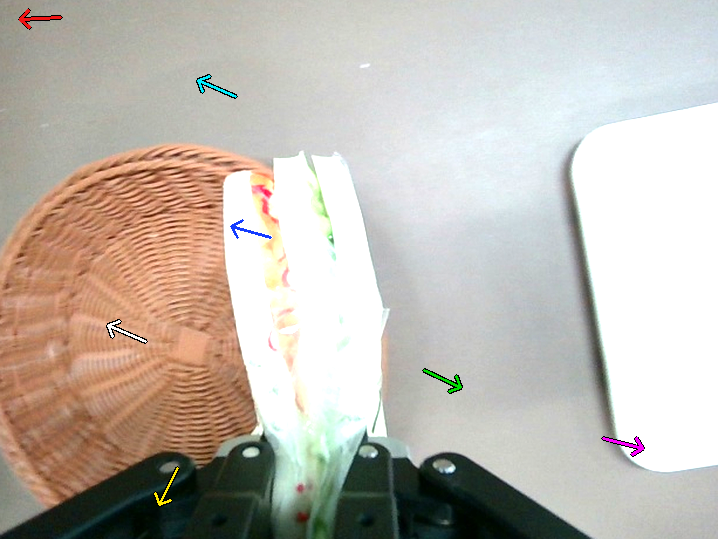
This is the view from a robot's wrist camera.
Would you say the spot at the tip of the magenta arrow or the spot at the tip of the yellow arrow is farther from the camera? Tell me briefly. The spot at the tip of the magenta arrow is the more distant one.
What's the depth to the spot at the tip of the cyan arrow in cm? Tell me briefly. Around 36.1 centimetres.
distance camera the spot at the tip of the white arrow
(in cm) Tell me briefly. 35.5 centimetres, roughly.
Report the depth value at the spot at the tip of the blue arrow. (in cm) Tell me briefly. It's about 14.9 centimetres away.
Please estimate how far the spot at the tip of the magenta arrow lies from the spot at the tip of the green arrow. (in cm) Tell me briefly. Roughly 14.6 centimetres in a straight line.
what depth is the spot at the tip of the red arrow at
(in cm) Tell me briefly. About 36.7 centimetres from the camera.
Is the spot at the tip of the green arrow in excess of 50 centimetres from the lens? no
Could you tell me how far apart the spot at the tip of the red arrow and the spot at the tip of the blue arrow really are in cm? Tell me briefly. Roughly 37.0 centimetres in a straight line.
